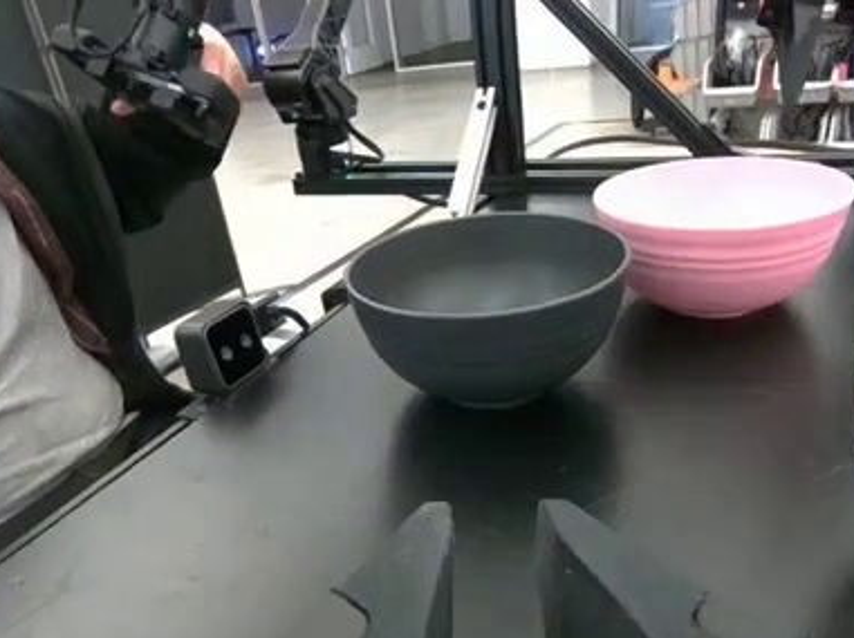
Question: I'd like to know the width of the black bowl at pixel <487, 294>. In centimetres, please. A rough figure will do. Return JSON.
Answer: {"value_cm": 13}

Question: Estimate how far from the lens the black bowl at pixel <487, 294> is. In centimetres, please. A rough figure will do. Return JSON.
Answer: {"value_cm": 45}

